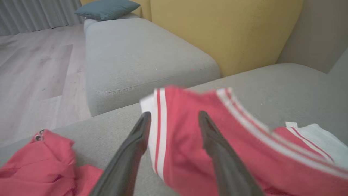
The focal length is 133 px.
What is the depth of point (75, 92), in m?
0.951
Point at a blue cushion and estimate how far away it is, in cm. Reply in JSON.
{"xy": [107, 8], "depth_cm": 117.8}
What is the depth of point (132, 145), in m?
0.072
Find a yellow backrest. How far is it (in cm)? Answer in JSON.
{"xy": [222, 32], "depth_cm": 57.8}
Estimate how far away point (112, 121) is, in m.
0.288
